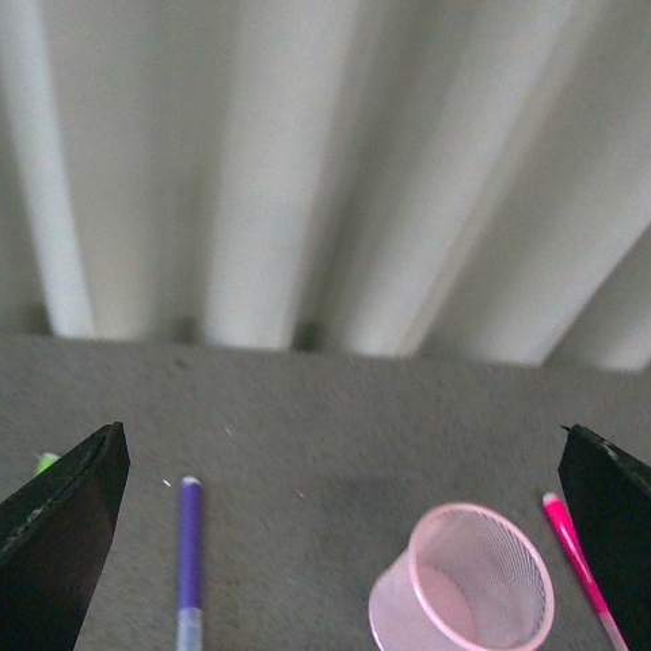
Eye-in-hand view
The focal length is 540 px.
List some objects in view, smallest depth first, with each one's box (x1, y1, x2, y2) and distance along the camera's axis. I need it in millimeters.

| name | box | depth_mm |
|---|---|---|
| purple marker | [176, 476, 202, 651] | 353 |
| pink cup | [369, 503, 555, 651] | 355 |

